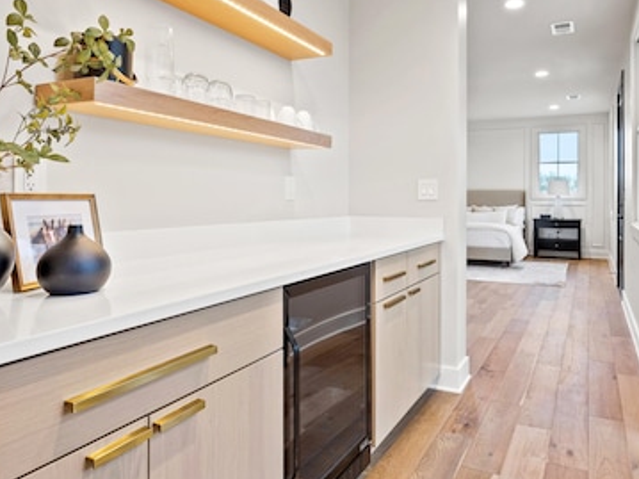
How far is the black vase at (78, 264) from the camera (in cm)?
99.6
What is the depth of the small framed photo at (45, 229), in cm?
115.5
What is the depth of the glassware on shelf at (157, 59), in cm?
160.1
